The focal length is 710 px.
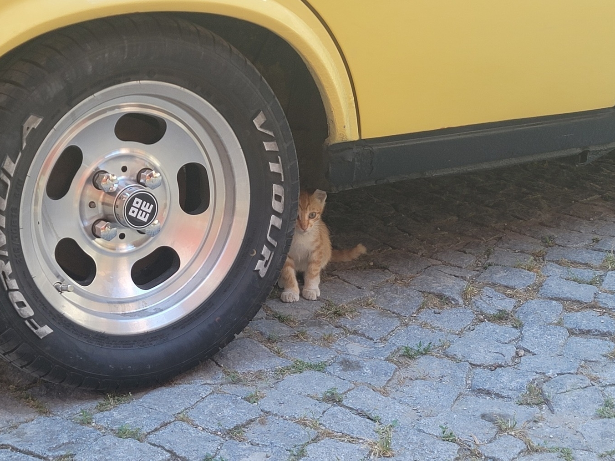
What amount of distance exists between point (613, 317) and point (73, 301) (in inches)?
84.5

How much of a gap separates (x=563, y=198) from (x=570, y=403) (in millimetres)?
2411

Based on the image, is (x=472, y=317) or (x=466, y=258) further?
(x=466, y=258)

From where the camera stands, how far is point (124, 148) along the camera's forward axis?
237 cm

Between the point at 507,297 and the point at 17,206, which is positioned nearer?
the point at 17,206

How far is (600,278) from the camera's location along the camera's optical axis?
11.0 feet

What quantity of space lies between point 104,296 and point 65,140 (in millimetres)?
534

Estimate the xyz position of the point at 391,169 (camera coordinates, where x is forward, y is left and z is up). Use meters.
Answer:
(2.76, -0.33, 0.24)

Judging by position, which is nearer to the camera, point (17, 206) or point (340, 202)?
point (17, 206)

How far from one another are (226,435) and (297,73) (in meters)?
1.37

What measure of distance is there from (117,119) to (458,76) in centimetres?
126

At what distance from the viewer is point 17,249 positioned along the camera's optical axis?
6.82 feet

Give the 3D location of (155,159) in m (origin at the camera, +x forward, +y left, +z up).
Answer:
(2.43, 0.51, 0.24)

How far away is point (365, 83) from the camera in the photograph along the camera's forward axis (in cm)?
252

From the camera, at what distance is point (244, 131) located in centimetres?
243

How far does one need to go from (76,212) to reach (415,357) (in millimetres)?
1318

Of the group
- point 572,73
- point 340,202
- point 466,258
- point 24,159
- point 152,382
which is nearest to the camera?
point 24,159

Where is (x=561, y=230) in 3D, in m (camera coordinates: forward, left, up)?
(3.98, -1.43, 0.00)

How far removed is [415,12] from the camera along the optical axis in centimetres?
248

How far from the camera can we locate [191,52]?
2.20 meters

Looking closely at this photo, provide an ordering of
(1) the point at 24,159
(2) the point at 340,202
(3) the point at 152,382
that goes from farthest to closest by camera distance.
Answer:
(2) the point at 340,202, (3) the point at 152,382, (1) the point at 24,159

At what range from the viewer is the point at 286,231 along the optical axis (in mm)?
2615

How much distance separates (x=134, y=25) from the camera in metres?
2.09
